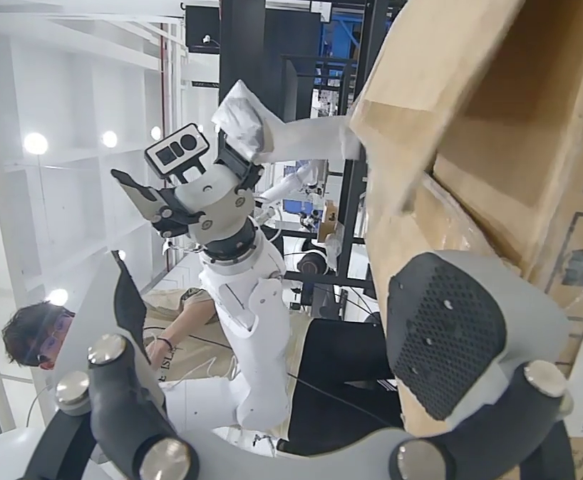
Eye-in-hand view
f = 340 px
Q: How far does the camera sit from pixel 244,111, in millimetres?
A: 288
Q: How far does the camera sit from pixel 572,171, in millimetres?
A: 84
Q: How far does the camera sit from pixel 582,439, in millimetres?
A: 118
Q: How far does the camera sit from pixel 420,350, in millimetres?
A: 92
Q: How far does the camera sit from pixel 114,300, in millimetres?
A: 97
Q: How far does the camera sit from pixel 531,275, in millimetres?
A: 91
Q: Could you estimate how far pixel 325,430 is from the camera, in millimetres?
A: 851
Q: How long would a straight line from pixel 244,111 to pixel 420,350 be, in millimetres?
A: 251
